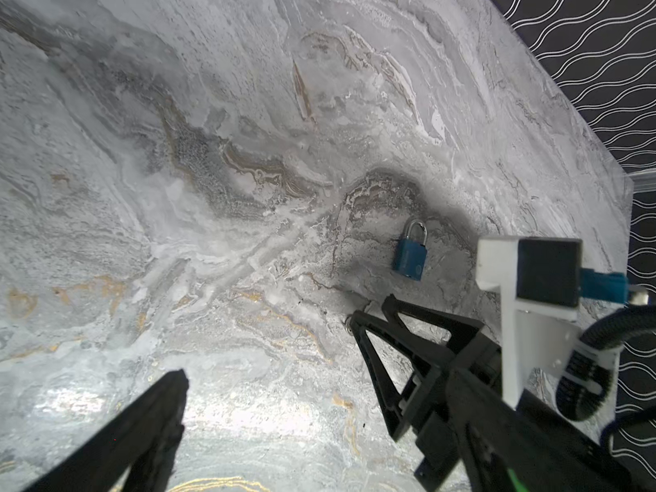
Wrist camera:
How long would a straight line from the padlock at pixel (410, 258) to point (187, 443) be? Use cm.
24.8
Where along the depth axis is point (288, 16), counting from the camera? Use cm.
24.2
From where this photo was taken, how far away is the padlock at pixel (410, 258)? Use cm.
30.0
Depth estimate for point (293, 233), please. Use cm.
24.8
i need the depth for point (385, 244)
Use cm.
30.1
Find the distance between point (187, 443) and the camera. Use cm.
21.0
